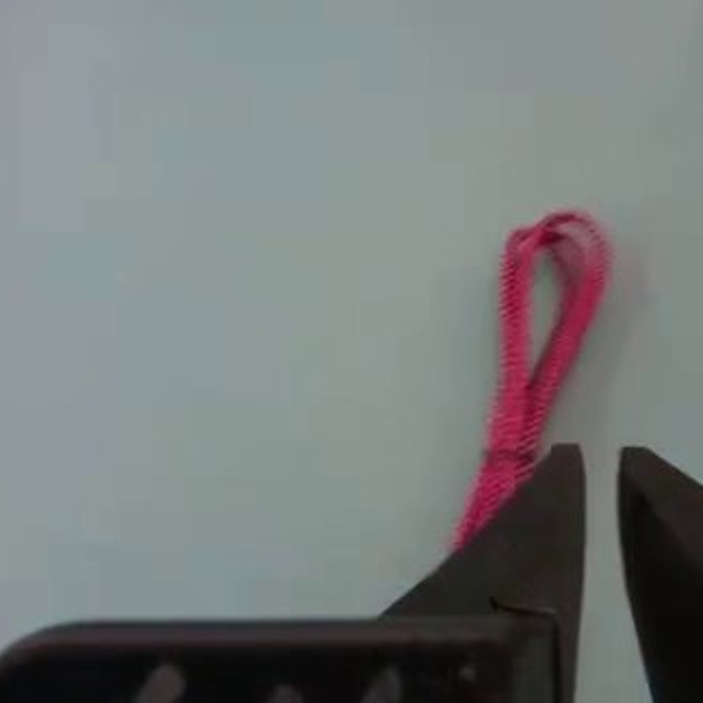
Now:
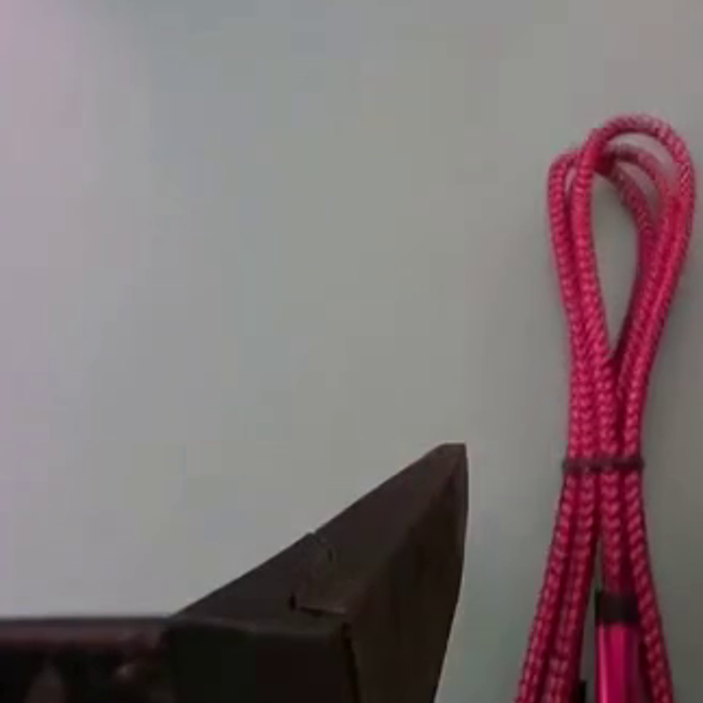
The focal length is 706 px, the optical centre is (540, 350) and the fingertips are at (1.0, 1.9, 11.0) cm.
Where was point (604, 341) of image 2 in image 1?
[527, 369]
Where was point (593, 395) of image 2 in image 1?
[512, 408]
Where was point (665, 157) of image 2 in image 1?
[591, 242]
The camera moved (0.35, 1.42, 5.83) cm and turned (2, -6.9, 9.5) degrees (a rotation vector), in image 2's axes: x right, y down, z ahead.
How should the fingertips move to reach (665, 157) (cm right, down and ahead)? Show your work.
Match in image 1: (591, 242)
Lens distortion: small
Corrected for the turn = (591, 242) rotated by (-2, 6.9, -9.5) degrees = (660, 252)
Disparity in y = 252 - 157 = 95 px
Pixels from centre = 252 - 350 = -98 px
Depth = (focal length * move down - pixels from centre * move ahead) / disparity = (706 * 1.42 - (-98) * 5.83) / 95 = (1002.52 - (-571.34)) / 95 = 1573.86 / 95 = 16.6 cm
Right of the camera = (x - centre x) * depth / focal length = (665 - 540) * 16.6 / 706 = 2.9 cm
Down from the camera = (y - centre y) * depth / focal length = (157 - 350) * 16.6 / 706 = -4.5 cm
Offset = (right, down, depth) - fingertips = (2.9, -4.5, 16.6) - (1.0, 1.9, 11.0) = (1.9, -6.4, 5.6) cm
Is that point where the fingertips would close? no
